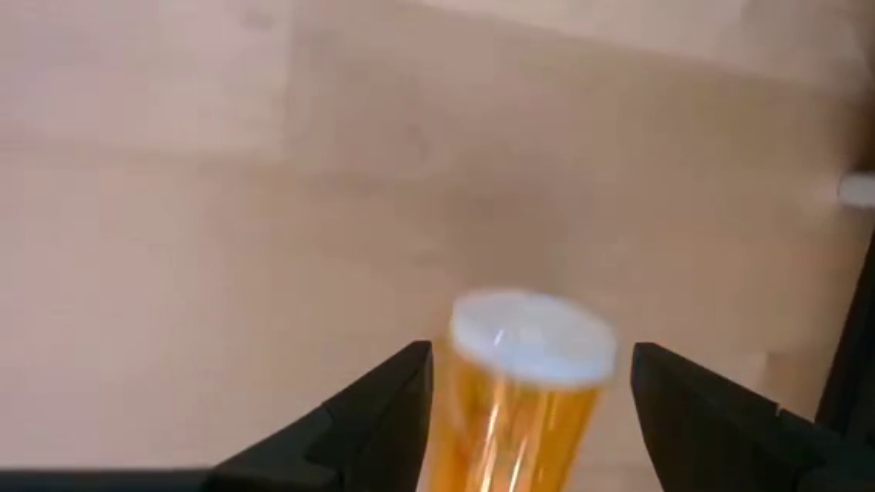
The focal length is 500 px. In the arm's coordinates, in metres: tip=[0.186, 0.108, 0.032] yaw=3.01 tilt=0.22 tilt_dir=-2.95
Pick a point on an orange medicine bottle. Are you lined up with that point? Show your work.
Orange medicine bottle: at (517, 414)
Going straight down, the gripper lands at: (509, 314)
Error right in the image ≈ -0.001 m
Error up in the image ≈ -0.019 m
Image right, in the arm's axes = (cos(yaw), sin(yaw)) = (cos(3.01), sin(3.01)) = (-0.991, 0.131)
Image up, in the arm's axes = (-sin(yaw), cos(yaw)) = (-0.131, -0.991)
Move = error right * image right + error up * image up = -0.001 * (-0.991, 0.131) + (-0.019) * (-0.131, -0.991) = (0.003, 0.019) m
New position = tip + move = (0.186, 0.108) + (0.003, 0.019) = (0.189, 0.127) m
Length of the move = sqrt(0.003^2 + 0.019^2) = 0.019 m
Lined up (within 0.02 m)? 0.019 < 0.02, so yes
